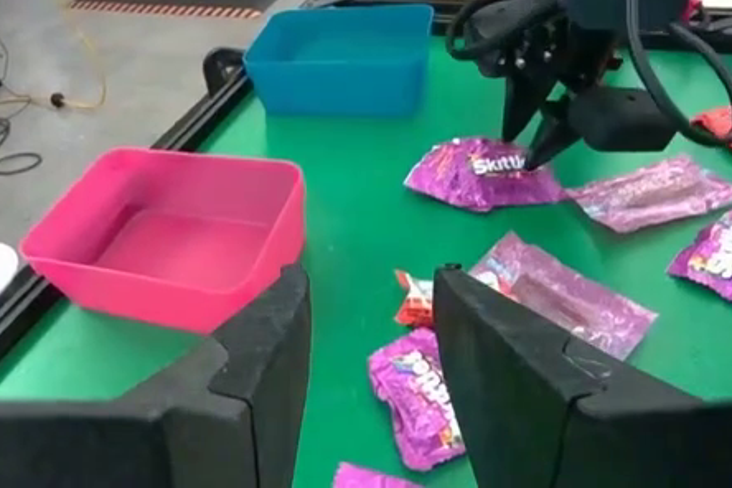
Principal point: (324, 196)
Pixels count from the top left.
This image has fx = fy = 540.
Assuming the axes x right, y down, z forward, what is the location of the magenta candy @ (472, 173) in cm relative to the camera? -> [12.4, -1.9, 44.7]
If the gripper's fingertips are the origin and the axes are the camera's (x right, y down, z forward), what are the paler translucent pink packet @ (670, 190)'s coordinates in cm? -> [25.5, -2.4, 29.7]
